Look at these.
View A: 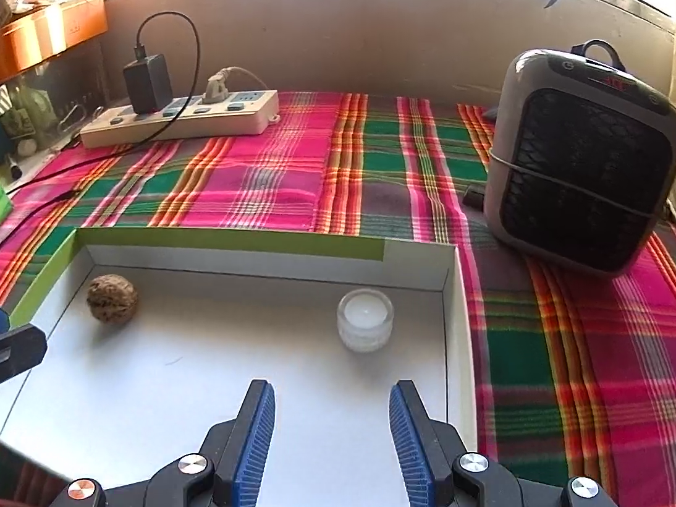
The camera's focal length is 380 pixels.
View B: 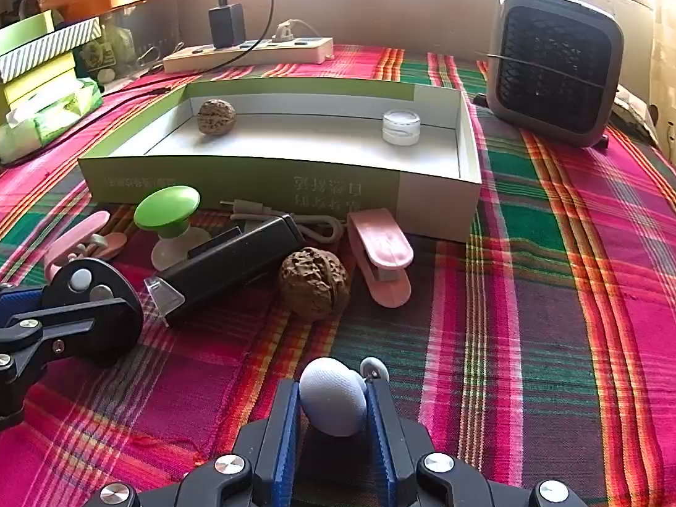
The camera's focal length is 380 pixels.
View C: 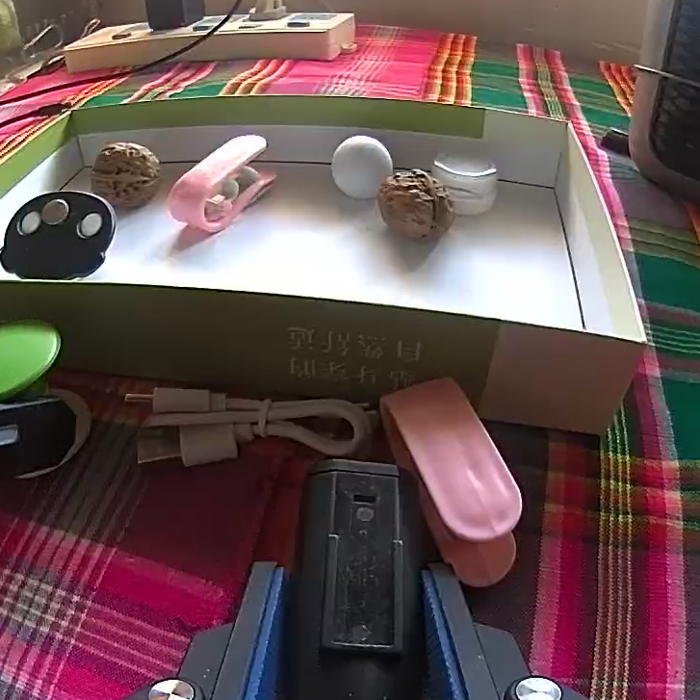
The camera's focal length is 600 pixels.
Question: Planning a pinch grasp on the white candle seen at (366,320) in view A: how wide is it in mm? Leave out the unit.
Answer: 26

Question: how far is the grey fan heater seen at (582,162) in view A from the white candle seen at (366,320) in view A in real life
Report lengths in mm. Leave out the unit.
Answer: 148

